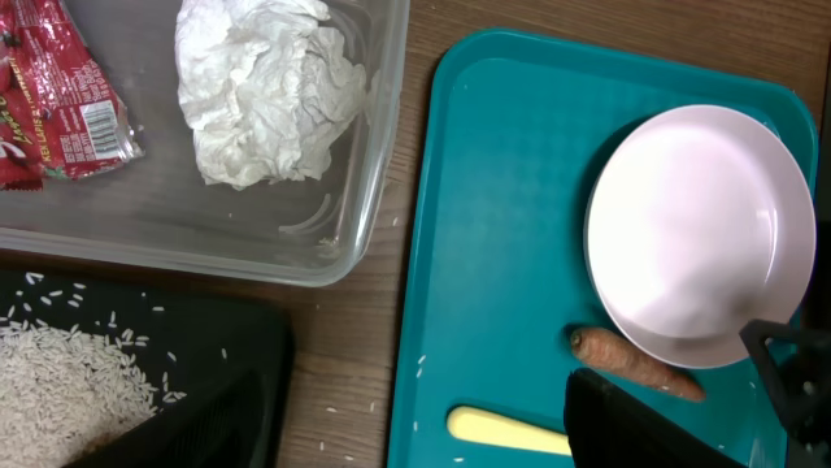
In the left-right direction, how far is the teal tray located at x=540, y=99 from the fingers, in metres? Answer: 0.088 meters right to line up with the teal tray.
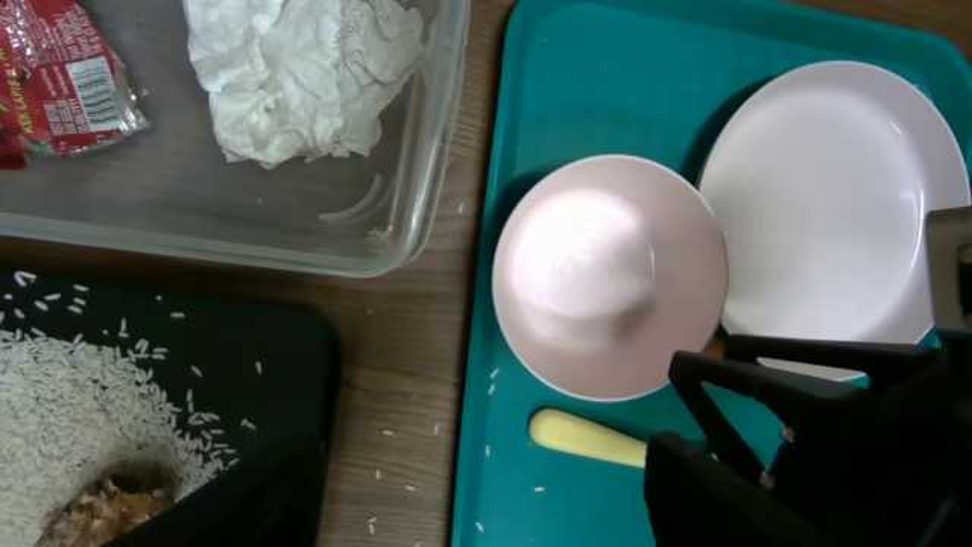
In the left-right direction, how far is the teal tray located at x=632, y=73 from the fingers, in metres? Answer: 0.083 meters right to line up with the teal tray.
